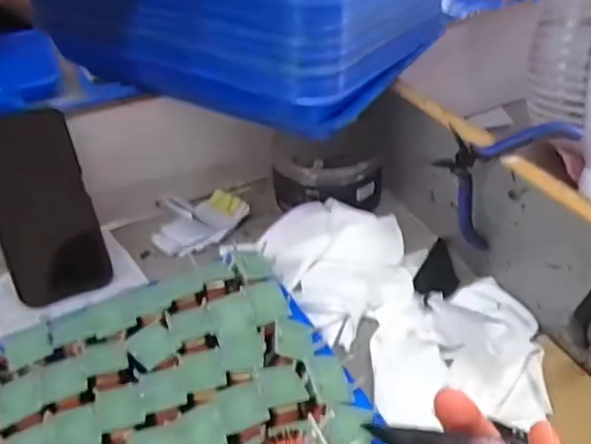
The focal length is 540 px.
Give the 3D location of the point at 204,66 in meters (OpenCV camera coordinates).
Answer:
(-0.071, -0.121, 0.427)

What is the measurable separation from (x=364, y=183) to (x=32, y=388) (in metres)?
0.332

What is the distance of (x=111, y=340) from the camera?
1.355ft

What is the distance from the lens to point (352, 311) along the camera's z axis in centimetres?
44.4

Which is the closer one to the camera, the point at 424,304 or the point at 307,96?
the point at 307,96

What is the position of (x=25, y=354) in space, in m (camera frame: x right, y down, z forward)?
(-0.190, 0.093, 0.390)

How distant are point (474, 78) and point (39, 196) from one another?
0.499 meters

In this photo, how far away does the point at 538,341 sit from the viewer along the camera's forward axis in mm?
414

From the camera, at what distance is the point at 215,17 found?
0.391m

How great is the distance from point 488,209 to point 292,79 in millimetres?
192

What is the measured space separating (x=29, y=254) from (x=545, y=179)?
1.392 feet

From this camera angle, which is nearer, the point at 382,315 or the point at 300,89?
the point at 300,89

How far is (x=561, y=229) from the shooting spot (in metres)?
0.378

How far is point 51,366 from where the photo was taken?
0.392 m

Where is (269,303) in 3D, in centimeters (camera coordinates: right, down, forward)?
(-1.9, 6.2, 41.1)

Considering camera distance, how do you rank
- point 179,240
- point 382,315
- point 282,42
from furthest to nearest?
point 179,240
point 382,315
point 282,42

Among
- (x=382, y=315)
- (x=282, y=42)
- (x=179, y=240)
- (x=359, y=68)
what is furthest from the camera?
(x=179, y=240)

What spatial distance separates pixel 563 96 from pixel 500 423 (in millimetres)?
313

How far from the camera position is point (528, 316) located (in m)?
0.433

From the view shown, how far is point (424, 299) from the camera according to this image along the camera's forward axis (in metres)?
0.449

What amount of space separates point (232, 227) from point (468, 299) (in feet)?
0.789

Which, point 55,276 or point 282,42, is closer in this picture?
point 282,42

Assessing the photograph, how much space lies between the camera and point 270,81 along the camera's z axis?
15.80 inches
